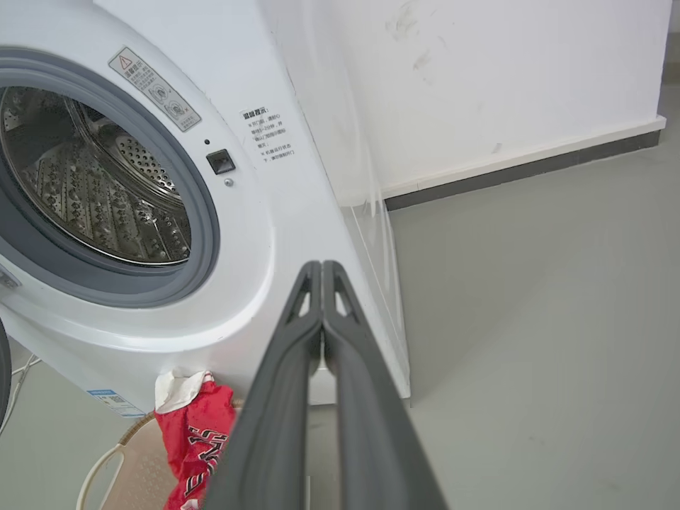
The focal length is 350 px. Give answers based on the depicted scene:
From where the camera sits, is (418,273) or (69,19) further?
(418,273)

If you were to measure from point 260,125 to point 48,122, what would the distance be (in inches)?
20.63

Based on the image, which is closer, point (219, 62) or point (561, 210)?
point (219, 62)

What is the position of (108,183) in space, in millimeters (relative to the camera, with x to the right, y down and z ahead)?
(-489, -152, 698)

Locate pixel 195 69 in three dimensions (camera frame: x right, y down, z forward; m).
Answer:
(-0.116, -0.149, 0.270)

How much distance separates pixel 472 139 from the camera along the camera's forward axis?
0.907 meters

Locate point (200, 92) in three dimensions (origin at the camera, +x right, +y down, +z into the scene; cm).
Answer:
(-12.4, -14.4, 29.9)

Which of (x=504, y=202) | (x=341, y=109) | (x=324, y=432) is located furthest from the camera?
(x=504, y=202)

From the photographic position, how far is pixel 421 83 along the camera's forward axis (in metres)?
0.833

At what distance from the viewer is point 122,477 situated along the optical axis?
0.512 m

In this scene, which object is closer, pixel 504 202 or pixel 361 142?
pixel 361 142

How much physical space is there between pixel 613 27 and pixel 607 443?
0.805m

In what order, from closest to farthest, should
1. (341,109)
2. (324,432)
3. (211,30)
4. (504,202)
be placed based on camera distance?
1. (211,30)
2. (341,109)
3. (324,432)
4. (504,202)

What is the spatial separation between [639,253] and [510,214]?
0.268m

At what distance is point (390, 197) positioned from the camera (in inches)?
40.68

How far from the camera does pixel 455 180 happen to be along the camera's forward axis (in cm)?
96.5

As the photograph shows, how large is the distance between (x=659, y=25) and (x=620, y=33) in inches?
3.04

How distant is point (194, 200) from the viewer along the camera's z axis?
0.372m

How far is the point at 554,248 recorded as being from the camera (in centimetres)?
75.9

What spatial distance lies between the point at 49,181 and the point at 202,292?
0.351 metres

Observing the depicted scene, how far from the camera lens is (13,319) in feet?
1.685

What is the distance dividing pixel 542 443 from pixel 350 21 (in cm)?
86.1

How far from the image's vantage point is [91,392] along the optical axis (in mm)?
661
